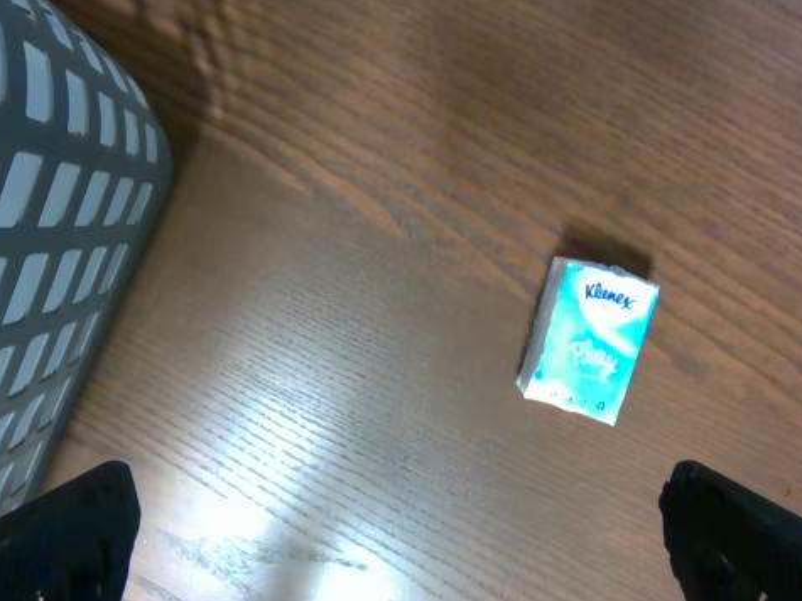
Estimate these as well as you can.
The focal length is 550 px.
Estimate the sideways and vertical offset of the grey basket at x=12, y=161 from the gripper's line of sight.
Left: 108 mm; up: 40 mm
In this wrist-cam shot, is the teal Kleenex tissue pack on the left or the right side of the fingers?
Right
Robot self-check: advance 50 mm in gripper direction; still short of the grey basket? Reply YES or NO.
YES
